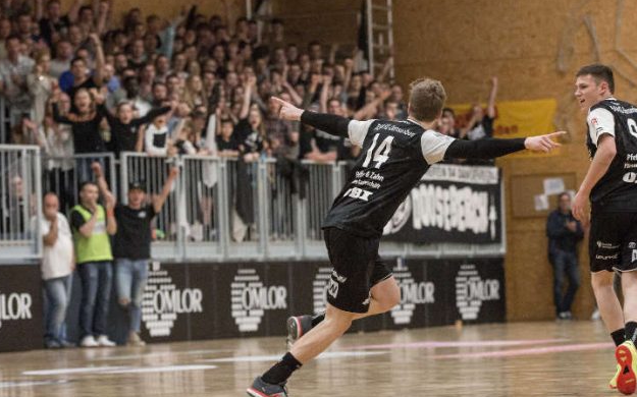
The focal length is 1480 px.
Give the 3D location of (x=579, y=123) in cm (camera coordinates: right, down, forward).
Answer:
(497, -143, 2810)

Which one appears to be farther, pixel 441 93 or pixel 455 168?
pixel 455 168

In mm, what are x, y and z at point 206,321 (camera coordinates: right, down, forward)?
(-1604, 1757, 21155)

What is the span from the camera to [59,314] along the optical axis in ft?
62.3

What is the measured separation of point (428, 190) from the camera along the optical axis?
2523 centimetres

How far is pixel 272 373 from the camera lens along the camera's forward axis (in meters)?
8.67

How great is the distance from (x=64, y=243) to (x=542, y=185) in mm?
12254

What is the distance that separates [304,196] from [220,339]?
268 centimetres

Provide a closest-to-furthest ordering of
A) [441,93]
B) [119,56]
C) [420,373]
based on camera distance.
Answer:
[441,93], [420,373], [119,56]

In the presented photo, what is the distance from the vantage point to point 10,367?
48.6 ft

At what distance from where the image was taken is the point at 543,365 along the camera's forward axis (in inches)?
483

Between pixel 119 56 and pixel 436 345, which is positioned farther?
pixel 119 56

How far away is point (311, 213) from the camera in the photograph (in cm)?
2278

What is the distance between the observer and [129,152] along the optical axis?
19.6m

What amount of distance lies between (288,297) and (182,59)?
397 cm

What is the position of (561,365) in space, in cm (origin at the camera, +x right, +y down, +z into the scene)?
(200, 138, 1216)

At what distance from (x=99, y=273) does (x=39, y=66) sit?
2858 mm

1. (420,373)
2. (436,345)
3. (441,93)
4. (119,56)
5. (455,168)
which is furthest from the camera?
(455,168)

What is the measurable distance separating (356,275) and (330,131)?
93 centimetres

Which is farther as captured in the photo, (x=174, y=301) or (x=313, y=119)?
(x=174, y=301)

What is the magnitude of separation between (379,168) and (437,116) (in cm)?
49

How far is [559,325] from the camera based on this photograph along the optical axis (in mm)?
23842

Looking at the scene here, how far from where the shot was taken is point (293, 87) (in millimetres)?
23380
